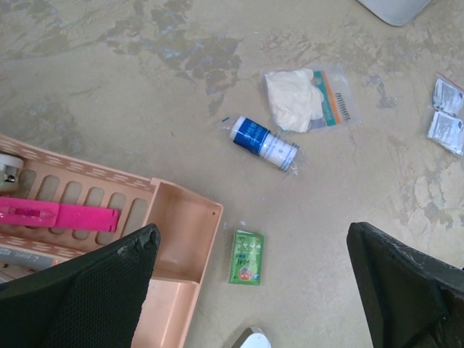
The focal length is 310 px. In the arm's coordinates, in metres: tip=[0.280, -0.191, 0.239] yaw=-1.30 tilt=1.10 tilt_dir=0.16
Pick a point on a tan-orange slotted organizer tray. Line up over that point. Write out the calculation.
Tan-orange slotted organizer tray: pixel (152, 201)
Spot straight below the gripper: (229, 247)
Offset right in the picture ~ -0.073 m
Offset up in the picture ~ 0.035 m
Picture right, in the arm's axes = (cos(yaw), sin(yaw)) = (cos(-1.30), sin(-1.30)) = (0.267, -0.964)
Picture up, in the arm's axes = (-sin(yaw), cos(yaw)) = (0.964, 0.267)
Move = offset right * picture right + offset up * picture up = -0.073 * (0.267, -0.964) + 0.035 * (0.964, 0.267) = (0.014, 0.080) m
Goal = tip + move = (0.280, -0.191) + (0.014, 0.080) = (0.294, -0.111) m
Length of the move = sqrt(0.014**2 + 0.080**2) = 0.081 m
Already lined up (within 0.02 m)? 0.081 >= 0.02, so no
